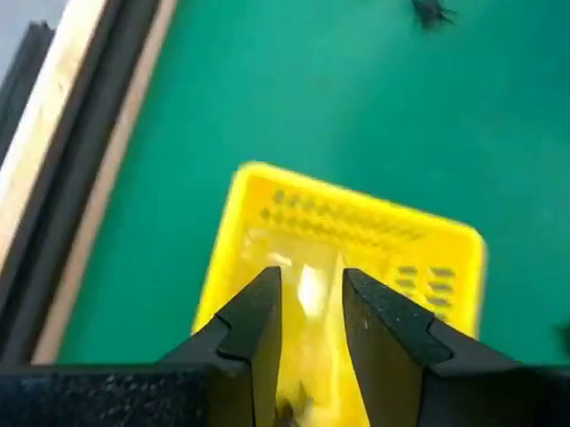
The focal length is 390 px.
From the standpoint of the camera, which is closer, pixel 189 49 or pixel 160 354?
pixel 160 354

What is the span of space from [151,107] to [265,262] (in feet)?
0.324

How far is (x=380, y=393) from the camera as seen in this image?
0.078 meters

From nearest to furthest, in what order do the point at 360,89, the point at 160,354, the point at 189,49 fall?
the point at 160,354
the point at 189,49
the point at 360,89

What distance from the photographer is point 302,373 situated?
0.632ft

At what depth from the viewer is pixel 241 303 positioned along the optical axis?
8.0 cm

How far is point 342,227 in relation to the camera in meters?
0.178

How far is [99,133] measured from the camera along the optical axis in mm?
179

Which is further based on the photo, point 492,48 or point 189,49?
point 492,48

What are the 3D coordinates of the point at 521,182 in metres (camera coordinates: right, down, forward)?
(0.150, -0.020, 0.245)

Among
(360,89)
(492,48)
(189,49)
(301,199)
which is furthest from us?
(492,48)

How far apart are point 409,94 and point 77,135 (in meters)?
0.184

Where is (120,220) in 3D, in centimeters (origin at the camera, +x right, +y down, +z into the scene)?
(-8.0, 0.3, 18.6)

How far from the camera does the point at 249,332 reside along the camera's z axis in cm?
6.8

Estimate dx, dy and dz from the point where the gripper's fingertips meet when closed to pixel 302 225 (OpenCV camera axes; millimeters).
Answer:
(0, -14, 77)

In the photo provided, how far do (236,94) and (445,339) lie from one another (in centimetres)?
17.5

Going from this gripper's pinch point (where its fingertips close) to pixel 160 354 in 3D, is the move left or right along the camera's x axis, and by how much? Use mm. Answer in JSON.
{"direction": "left", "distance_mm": 68}

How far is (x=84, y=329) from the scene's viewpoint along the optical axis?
0.576 feet

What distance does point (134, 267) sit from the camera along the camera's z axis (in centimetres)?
18.4

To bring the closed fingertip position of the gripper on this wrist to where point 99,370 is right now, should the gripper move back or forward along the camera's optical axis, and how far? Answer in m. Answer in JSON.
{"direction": "back", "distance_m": 0.075}

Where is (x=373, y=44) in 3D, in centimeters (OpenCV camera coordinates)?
(5.3, -10.2, 23.3)

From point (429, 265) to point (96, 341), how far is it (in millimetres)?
160

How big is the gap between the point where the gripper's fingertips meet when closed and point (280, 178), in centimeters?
5.1

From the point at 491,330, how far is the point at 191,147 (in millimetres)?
200

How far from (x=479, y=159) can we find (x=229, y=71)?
0.524 ft

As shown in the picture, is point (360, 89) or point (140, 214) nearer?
point (140, 214)

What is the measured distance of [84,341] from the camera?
0.175m
